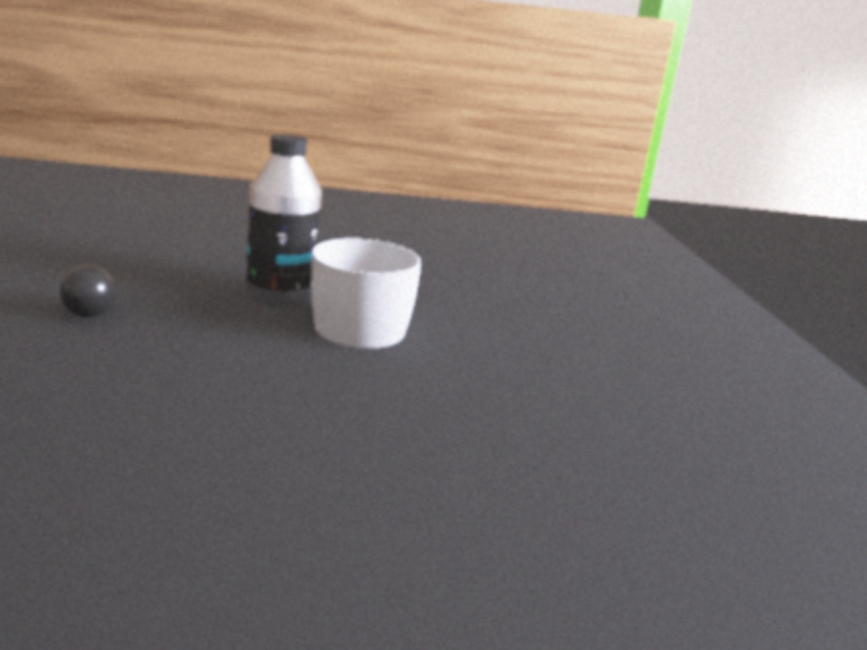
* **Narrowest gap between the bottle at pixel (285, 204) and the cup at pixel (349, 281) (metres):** 0.020
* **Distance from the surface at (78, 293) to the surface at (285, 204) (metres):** 0.169
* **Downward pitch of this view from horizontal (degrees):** 23
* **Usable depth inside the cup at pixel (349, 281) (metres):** 0.056
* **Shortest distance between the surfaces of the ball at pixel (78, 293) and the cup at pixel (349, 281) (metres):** 0.149
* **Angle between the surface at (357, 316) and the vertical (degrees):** 6
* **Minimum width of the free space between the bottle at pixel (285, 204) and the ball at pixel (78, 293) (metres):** 0.109
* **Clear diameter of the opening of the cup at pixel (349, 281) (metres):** 0.081
